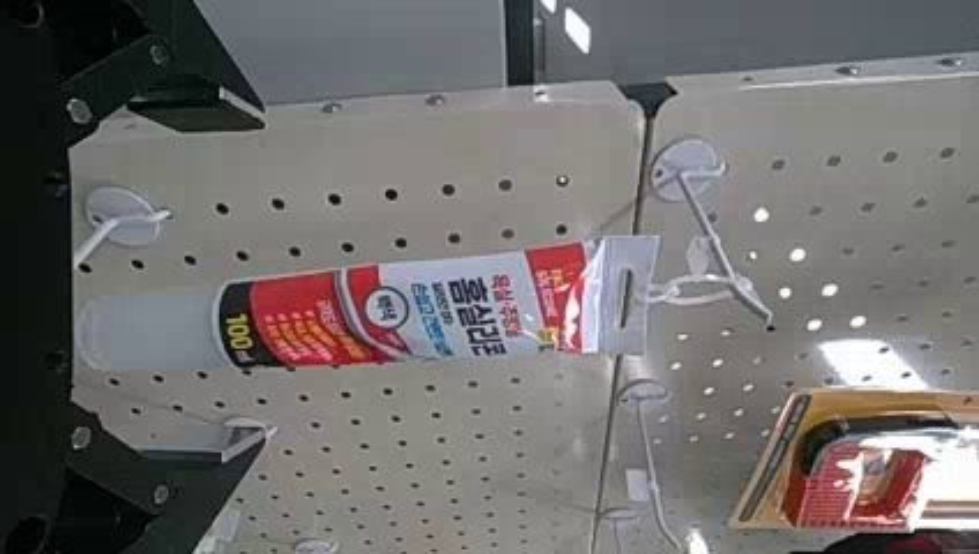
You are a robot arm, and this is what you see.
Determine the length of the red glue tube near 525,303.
19.5 cm
